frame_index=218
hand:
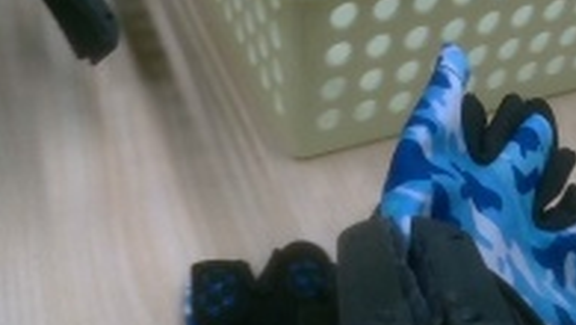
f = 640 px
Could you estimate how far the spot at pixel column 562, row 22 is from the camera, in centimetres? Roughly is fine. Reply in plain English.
Its depth is about 24 cm.
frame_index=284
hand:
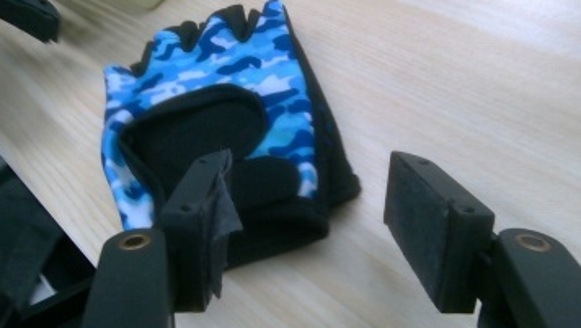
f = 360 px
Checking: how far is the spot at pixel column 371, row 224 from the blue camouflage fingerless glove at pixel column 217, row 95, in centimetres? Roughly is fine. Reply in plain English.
~8 cm
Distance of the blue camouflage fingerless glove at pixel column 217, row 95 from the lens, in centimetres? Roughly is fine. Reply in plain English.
14 cm, roughly.
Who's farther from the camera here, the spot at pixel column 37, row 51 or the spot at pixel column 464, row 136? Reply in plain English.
It's the spot at pixel column 37, row 51.
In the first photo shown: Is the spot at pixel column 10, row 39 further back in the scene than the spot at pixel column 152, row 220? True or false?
True.
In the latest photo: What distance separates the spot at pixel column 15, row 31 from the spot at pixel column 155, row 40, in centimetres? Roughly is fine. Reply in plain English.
Straight line: 15 cm.
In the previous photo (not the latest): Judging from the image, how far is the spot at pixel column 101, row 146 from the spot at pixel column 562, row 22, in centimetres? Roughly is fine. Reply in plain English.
19 cm or so.
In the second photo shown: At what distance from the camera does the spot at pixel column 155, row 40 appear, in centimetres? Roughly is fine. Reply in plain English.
Looks like 16 cm.
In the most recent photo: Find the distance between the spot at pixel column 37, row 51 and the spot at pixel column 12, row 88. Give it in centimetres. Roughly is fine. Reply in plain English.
Straight line: 3 cm.
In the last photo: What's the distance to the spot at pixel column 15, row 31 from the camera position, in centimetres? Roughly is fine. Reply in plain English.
23 cm from the camera.
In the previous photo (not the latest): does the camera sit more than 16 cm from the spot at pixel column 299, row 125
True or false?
True.
